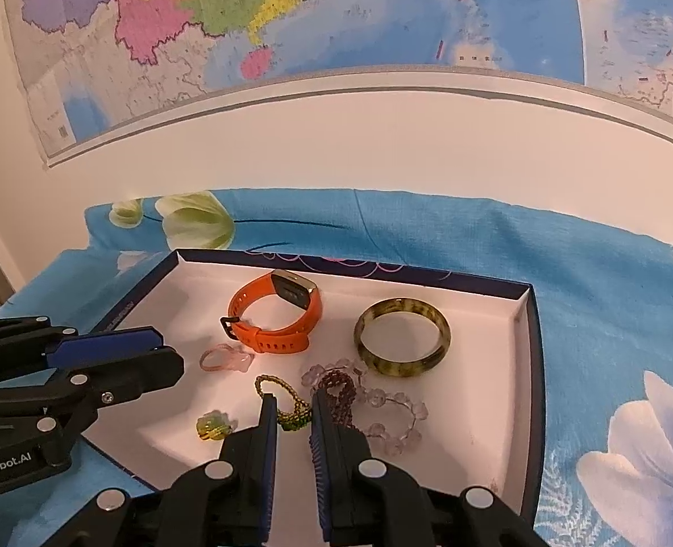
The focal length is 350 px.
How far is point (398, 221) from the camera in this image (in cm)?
29.6

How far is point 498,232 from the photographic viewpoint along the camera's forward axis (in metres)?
0.268

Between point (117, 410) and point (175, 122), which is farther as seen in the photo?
point (175, 122)

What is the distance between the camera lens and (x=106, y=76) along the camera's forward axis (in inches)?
12.79

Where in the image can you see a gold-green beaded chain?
[287,408]

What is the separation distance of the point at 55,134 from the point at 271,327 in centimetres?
54.2

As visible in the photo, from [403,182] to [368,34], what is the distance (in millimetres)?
134

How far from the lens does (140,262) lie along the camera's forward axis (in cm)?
35.5

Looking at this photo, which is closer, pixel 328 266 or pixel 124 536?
pixel 124 536

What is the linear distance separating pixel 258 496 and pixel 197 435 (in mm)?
131

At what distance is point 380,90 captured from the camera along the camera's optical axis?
0.261 m

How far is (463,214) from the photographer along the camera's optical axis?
277mm

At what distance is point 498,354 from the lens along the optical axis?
0.200 m

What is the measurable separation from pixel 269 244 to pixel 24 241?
928mm

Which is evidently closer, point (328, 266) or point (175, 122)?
point (328, 266)

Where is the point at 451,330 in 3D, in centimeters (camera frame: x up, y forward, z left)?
(-3.6, 21.9, -7.6)

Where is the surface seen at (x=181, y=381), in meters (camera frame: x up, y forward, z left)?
(-0.071, 0.209, 0.103)

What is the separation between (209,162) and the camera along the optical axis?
0.362 meters
